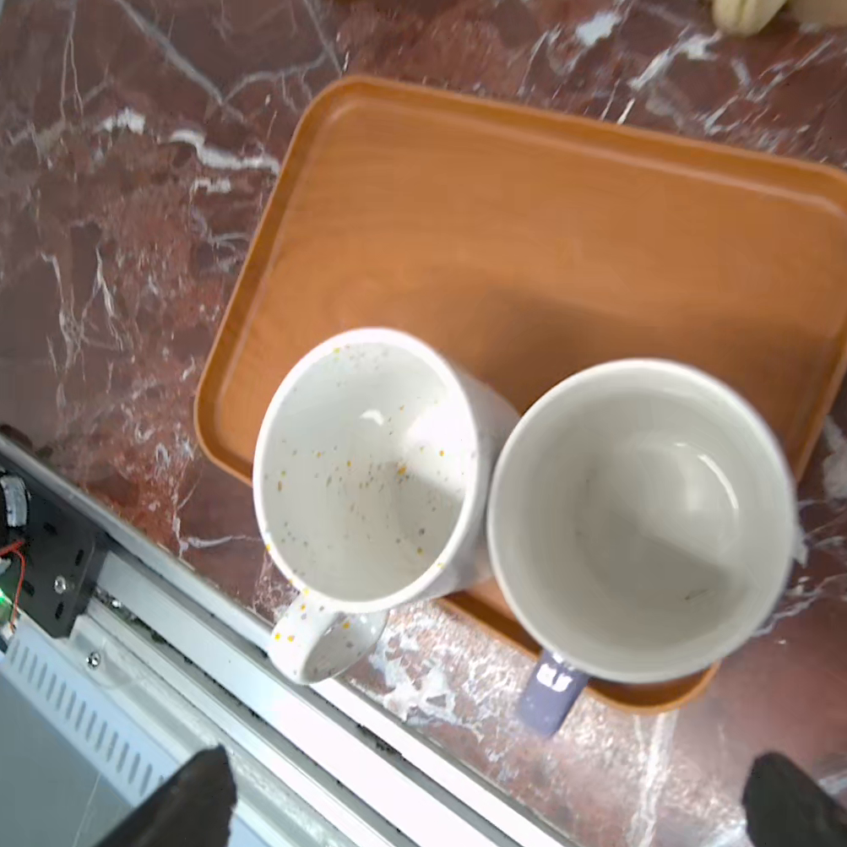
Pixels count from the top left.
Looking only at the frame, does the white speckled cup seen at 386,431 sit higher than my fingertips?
yes
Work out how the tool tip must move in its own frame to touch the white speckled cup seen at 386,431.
1.7 inches left, 1.1 inches down, 7.4 inches forward
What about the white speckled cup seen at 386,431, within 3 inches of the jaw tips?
no
